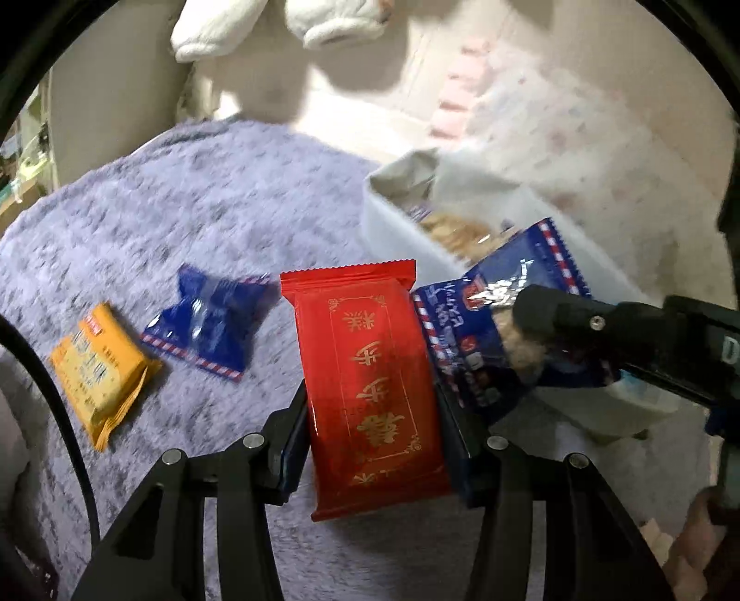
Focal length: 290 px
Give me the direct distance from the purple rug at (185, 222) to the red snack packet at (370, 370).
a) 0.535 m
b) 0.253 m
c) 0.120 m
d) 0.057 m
b
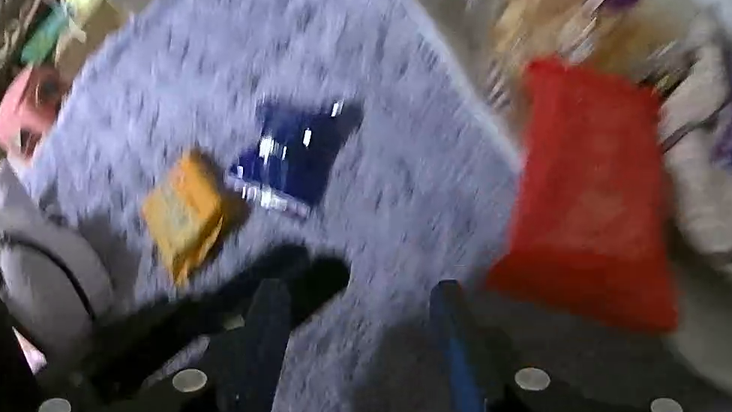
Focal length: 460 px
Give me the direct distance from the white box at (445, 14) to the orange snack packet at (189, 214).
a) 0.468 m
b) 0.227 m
b
